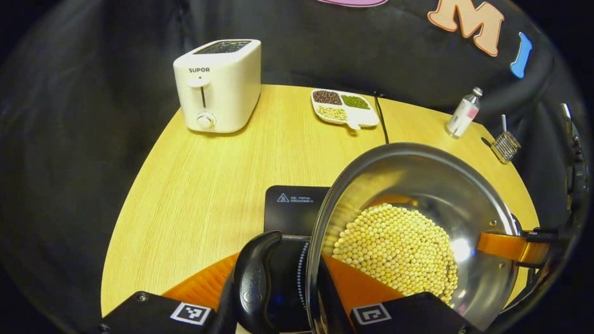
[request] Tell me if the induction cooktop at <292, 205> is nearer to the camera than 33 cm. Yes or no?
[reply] yes
